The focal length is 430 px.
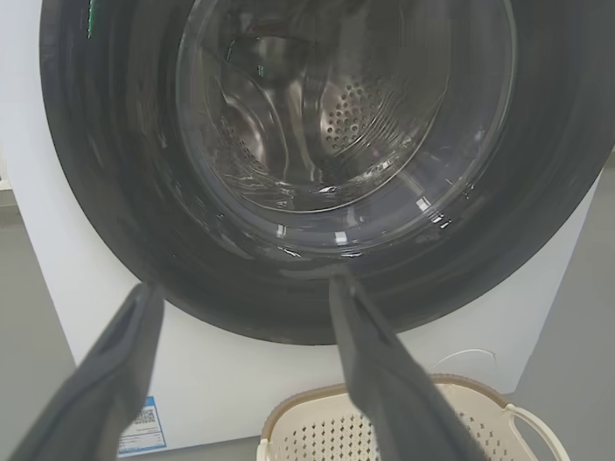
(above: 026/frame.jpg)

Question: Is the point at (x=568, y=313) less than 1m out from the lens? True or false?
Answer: True.

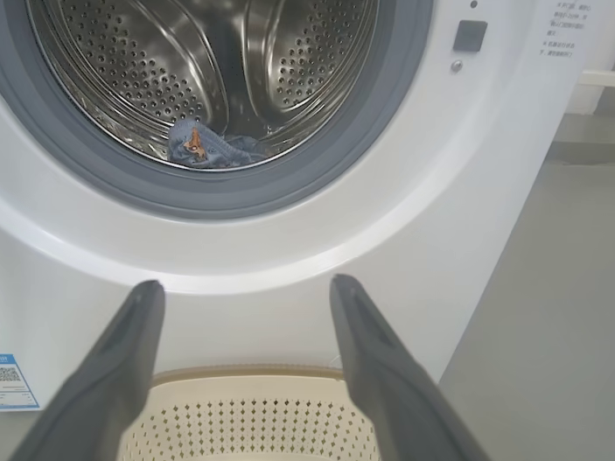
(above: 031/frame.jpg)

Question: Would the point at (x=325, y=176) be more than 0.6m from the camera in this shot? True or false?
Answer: False.

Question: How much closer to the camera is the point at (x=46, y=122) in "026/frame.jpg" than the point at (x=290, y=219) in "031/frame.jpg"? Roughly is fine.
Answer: 0.08m.

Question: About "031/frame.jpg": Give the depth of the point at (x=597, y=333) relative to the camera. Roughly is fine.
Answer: 0.71m.

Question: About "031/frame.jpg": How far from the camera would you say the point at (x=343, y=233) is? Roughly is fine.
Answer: 0.40m.

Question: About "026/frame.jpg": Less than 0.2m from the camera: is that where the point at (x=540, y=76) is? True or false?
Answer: False.

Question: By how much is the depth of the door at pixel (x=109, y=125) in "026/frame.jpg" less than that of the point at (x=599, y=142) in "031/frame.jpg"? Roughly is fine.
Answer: 0.94m.

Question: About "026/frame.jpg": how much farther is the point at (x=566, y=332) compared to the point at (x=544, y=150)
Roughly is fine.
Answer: 0.37m.

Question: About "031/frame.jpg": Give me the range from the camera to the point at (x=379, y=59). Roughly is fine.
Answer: 0.32m.

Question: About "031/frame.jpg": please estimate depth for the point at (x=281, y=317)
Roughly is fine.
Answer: 0.44m.

